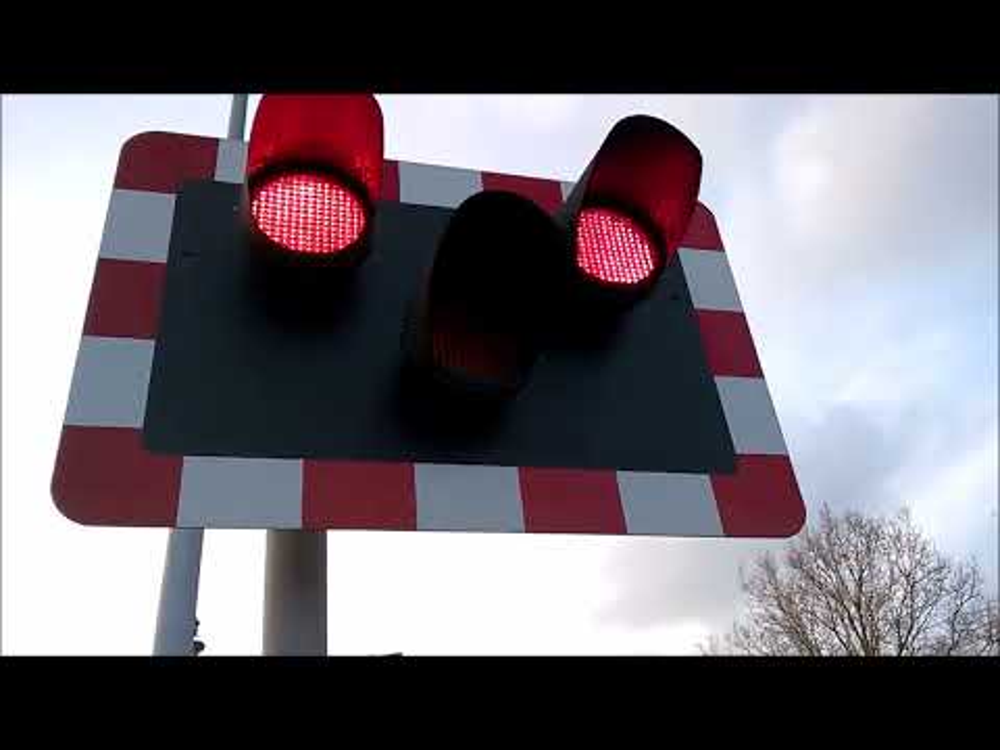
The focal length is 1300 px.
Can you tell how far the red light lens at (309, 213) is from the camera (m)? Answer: Approximately 2.082 m.
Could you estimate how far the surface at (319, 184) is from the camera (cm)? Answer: Approximately 206.5 cm.
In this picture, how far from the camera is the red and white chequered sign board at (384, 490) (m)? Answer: Approximately 2.168 m.
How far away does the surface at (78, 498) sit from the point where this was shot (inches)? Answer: Approximately 81.0 in.
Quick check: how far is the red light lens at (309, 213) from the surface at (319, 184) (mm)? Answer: Approximately 51 mm.
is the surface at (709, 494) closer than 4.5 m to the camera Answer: Yep.
